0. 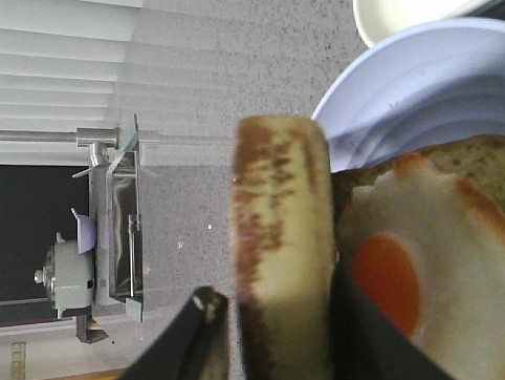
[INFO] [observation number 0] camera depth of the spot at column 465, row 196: 0.158 m.
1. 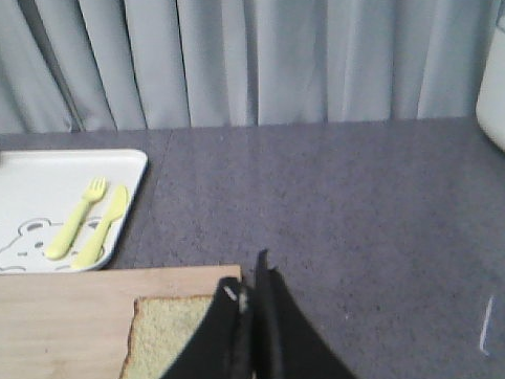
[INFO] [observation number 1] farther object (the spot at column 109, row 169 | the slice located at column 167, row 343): The spot at column 109, row 169.
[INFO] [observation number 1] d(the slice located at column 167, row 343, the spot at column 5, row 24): 0.558 m.
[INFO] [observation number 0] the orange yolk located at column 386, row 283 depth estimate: 0.185 m.
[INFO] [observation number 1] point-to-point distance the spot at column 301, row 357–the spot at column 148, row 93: 0.762 m.
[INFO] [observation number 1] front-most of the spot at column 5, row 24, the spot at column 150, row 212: The spot at column 150, row 212.
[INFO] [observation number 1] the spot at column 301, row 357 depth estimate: 0.078 m.
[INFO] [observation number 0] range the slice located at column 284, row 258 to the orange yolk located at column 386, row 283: 0.087 m.
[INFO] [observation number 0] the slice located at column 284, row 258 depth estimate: 0.110 m.
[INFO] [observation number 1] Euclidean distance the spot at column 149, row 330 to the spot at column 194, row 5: 0.489 m.
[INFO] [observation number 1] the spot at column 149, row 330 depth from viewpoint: 0.418 m.
